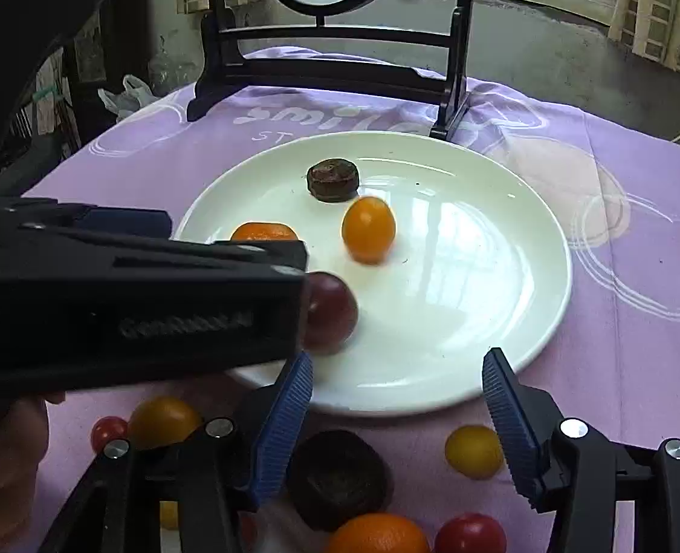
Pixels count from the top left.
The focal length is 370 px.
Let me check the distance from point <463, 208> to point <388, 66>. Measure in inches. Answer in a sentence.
That's roughly 8.7 in.

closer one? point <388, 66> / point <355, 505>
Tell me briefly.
Closer: point <355, 505>

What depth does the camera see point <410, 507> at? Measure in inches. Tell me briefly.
5.7 in from the camera.

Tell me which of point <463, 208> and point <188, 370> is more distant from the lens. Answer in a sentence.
It would be point <463, 208>.

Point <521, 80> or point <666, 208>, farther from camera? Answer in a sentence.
Point <521, 80> is farther.

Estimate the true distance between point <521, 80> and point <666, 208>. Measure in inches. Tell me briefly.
About 29.2 in.

